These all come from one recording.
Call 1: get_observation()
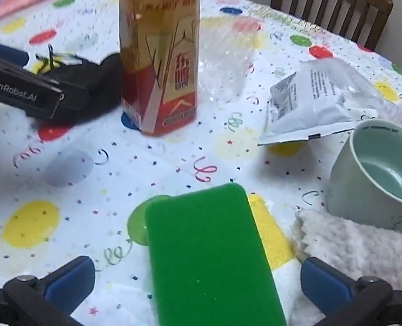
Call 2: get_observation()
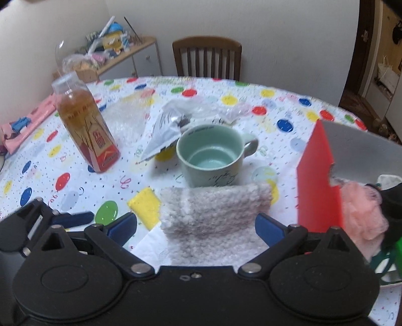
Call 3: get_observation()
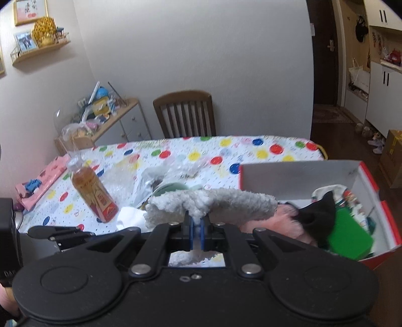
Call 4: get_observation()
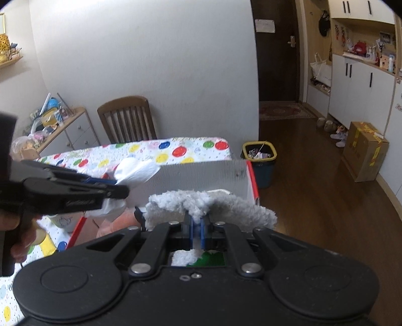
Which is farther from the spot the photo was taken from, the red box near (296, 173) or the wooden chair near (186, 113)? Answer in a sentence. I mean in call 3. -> The wooden chair is the more distant one.
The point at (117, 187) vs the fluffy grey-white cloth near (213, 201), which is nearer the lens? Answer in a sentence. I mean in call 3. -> That would be the fluffy grey-white cloth near (213, 201).
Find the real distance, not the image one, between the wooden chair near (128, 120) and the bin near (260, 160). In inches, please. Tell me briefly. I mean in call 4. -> Best guess: 38.9 in.
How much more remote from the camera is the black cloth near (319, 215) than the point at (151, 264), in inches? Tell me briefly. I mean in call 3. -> 6.9 in.
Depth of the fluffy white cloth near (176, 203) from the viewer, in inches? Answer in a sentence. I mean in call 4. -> It's about 5.2 in away.
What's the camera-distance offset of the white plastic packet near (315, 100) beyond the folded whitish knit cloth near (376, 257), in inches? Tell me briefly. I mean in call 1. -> Roughly 3.0 in farther from the camera.
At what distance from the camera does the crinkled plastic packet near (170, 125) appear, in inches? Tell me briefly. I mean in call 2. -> 10.3 in or so.
